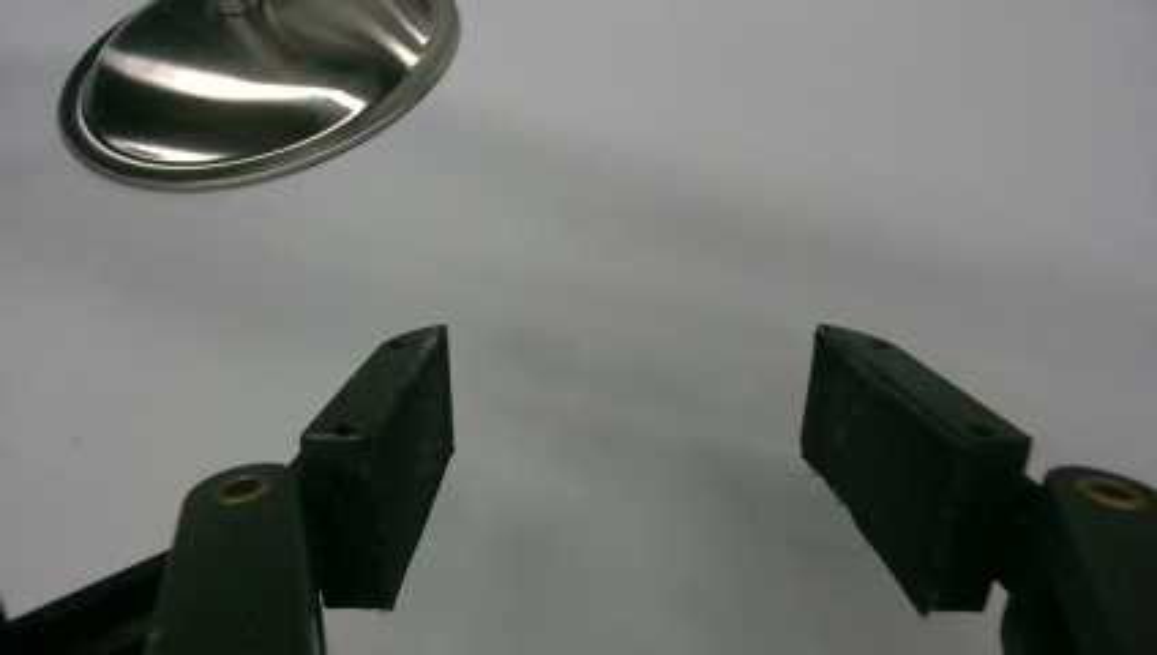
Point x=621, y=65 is 0 centimetres above the table.
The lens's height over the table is 12 centimetres.
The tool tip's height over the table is 2 centimetres.
